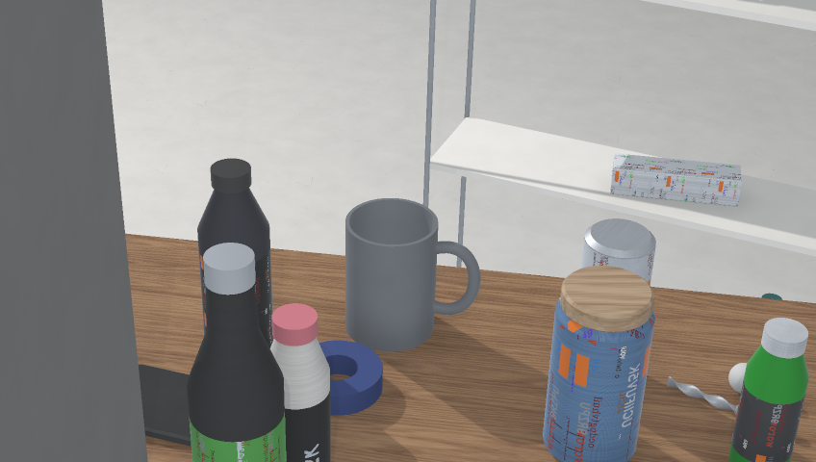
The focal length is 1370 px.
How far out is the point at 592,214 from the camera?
250.1cm

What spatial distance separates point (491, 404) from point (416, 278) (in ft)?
0.377

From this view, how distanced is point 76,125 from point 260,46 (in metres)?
2.384

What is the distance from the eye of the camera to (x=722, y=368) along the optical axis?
1101 mm

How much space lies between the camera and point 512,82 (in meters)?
2.965

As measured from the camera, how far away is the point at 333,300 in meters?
1.168

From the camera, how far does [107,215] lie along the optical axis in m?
0.818

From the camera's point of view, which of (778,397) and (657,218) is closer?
(778,397)

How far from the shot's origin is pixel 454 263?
7.710 feet

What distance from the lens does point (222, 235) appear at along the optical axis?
1.015 meters

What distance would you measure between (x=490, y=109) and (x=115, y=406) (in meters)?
2.056

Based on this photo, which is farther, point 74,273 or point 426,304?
point 426,304

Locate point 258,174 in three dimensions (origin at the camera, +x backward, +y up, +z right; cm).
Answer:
(-259.4, 10.7, -28.4)

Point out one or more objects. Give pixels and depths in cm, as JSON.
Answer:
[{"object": "bottle", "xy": [772, 395], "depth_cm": 94.8}, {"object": "mug", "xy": [397, 274], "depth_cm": 106.9}]

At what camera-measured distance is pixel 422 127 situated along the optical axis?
9.104ft

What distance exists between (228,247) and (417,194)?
68.61 inches

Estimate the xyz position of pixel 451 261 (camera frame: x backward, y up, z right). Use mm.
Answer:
(-2355, -52, 75)

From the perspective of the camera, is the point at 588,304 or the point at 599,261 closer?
the point at 588,304
